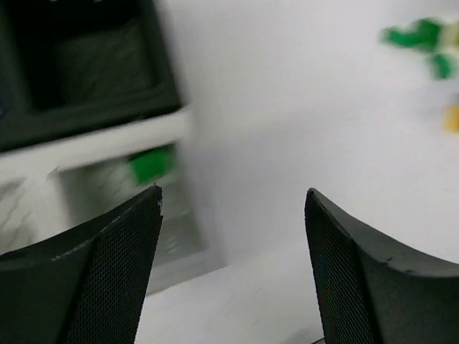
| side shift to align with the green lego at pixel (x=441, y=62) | Right by 24.3 cm. |
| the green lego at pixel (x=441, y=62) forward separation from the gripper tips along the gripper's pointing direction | 27.3 cm. |
